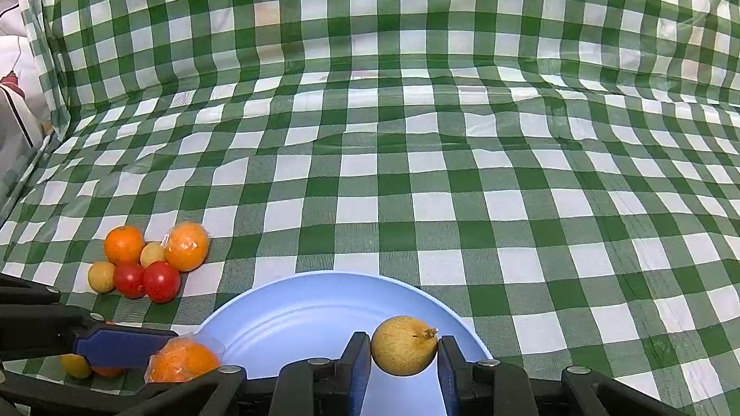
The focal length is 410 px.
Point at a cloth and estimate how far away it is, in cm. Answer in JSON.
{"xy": [539, 105], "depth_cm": 41.6}
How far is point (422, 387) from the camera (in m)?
0.230
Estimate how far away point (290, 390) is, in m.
0.081
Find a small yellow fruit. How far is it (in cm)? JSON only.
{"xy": [101, 275], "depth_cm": 26.3}
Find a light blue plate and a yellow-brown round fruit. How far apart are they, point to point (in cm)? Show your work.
Light blue plate: at (306, 314), depth ≈ 25.8 cm
Yellow-brown round fruit: at (403, 341), depth ≈ 14.0 cm
Offset in the image plane ≈ 6.4 cm
Depth offset = 25.8 − 14.0 = 11.8 cm
Distance = √(offset in the image plane² + depth offset²) = √(6.4² + 11.8²) = 13.4 cm
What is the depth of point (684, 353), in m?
0.242
